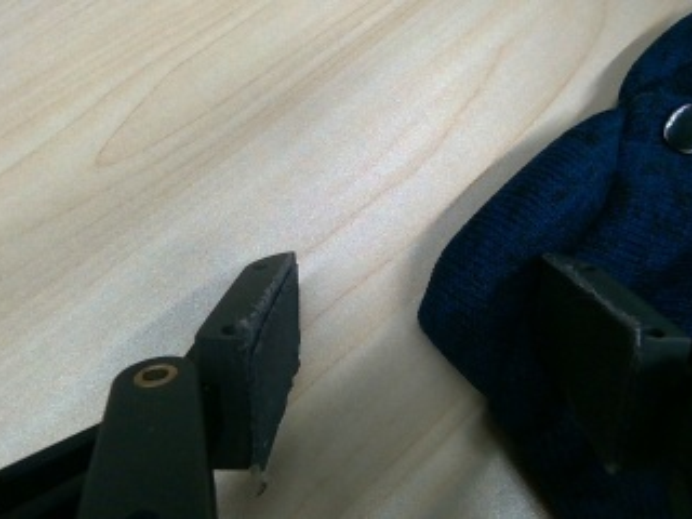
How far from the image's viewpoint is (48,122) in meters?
0.124

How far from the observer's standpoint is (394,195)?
4.81 inches

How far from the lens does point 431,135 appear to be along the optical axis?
12.8cm

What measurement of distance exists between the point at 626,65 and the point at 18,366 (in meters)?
0.182

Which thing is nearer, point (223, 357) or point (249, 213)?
point (223, 357)

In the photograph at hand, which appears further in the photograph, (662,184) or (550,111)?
(550,111)

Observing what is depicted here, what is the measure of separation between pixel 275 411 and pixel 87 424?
0.163 ft

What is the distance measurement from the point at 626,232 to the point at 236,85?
10.3 centimetres

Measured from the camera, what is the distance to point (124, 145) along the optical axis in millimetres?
123

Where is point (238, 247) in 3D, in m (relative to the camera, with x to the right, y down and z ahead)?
(-0.026, -0.003, 0.116)

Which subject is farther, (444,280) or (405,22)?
(405,22)

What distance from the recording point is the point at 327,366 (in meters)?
0.108

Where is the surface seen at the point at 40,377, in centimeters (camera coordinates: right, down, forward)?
(-6.6, 2.6, 10.5)

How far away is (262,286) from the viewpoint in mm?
82

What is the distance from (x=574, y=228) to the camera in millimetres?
91

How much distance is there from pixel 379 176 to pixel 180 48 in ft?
0.217

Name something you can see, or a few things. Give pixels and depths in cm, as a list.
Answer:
- metal snap (690, 128): 9.4 cm

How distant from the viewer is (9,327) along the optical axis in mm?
108
